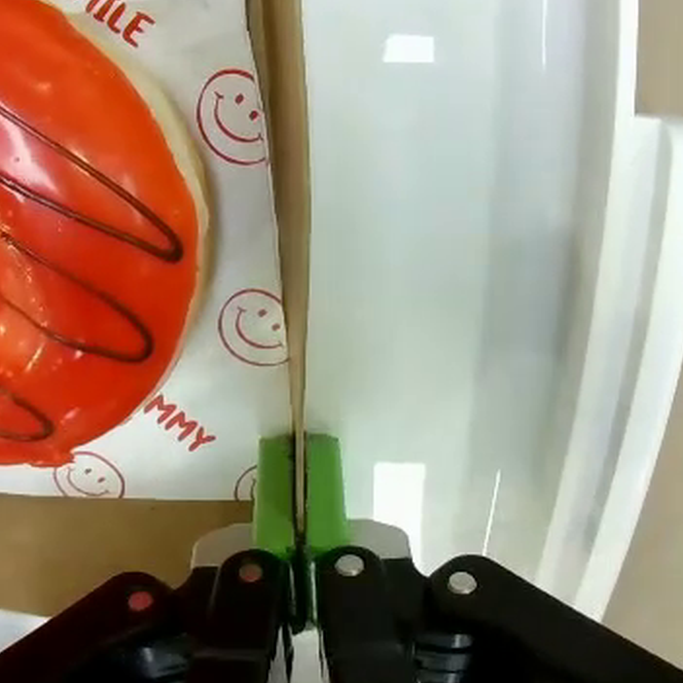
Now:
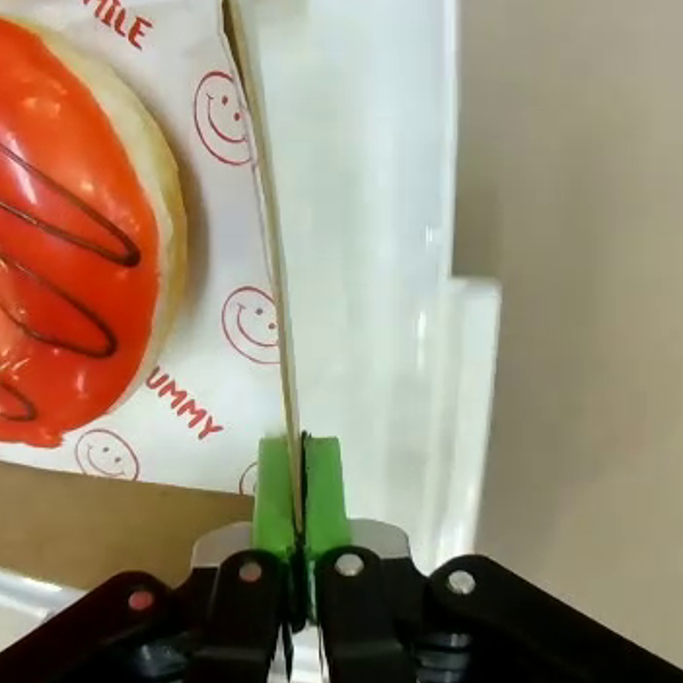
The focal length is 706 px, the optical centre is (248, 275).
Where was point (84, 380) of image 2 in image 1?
moved
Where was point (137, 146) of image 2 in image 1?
moved
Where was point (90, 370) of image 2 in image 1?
moved
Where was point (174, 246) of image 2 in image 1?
moved
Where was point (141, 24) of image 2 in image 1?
moved
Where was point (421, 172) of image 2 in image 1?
out of view
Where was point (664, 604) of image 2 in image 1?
out of view
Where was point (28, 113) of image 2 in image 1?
moved
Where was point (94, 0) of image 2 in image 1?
moved
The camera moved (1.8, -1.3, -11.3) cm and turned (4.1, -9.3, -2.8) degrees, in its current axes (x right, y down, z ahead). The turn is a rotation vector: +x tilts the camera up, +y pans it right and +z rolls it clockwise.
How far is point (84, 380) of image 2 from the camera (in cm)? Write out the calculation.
Same point in image 1: it moved, so can't triangulate
Depth by eye ≈ 12.2 cm
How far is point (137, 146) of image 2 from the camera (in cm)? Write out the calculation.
Same point in image 1: it moved, so can't triangulate
Depth by eye ≈ 11.5 cm
